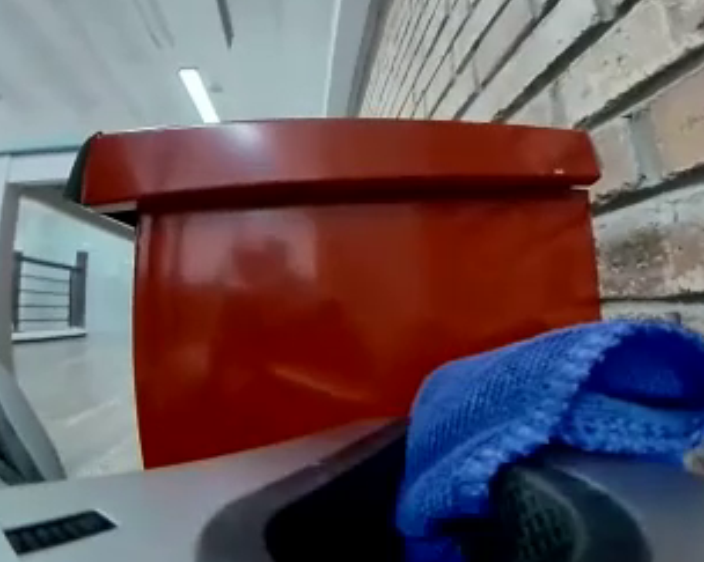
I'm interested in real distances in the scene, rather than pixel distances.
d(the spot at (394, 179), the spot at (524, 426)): 82 mm
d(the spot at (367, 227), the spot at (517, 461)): 85 mm
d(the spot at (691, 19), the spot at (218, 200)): 228 mm
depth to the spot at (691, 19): 92 mm
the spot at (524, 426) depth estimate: 68 mm
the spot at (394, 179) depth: 111 mm
